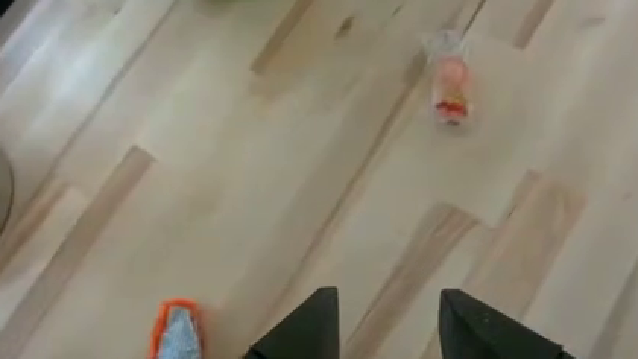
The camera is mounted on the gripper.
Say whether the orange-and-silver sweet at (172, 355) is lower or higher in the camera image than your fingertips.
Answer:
lower
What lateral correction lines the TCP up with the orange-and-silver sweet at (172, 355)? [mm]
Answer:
left by 121mm
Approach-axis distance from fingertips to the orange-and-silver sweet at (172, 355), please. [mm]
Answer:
about 167mm
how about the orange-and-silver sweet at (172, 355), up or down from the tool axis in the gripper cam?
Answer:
down
